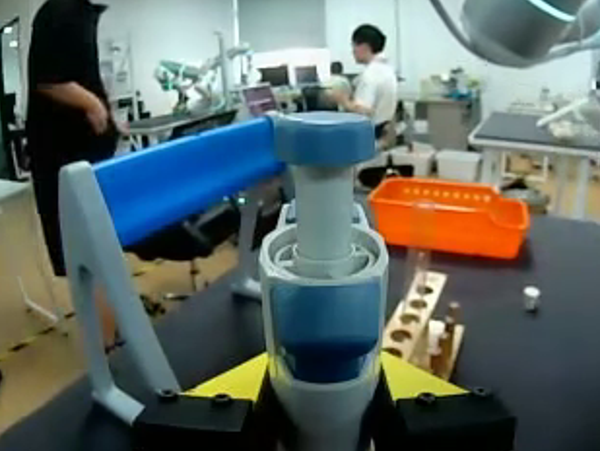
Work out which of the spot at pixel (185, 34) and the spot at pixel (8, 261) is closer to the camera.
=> spot at pixel (8, 261)
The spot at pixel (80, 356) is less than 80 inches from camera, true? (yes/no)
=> Yes.
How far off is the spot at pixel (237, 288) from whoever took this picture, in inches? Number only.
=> 24.6
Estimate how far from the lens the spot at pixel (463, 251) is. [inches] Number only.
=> 27.6
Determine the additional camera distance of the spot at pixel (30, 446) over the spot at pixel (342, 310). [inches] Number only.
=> 9.4
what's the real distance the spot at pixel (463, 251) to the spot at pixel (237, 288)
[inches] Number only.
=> 15.7
